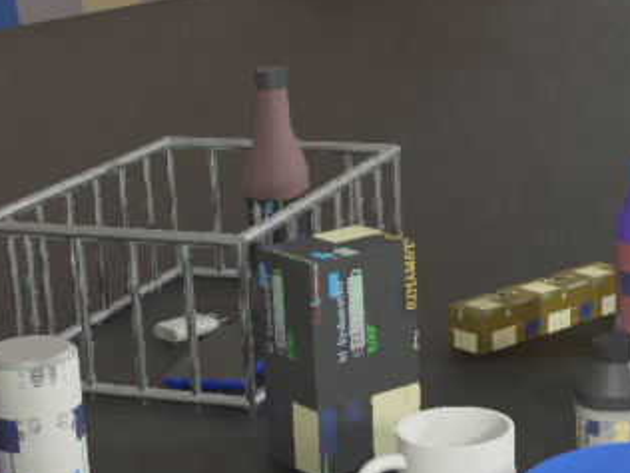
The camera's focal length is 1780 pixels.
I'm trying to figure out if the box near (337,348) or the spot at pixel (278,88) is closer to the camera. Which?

box near (337,348)

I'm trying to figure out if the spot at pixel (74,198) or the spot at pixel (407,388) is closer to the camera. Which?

spot at pixel (407,388)

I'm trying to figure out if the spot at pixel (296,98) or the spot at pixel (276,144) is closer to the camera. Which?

spot at pixel (276,144)

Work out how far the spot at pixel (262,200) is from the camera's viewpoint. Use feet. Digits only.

5.4

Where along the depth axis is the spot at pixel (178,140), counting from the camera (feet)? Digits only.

5.9

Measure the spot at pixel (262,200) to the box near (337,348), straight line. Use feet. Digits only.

1.3

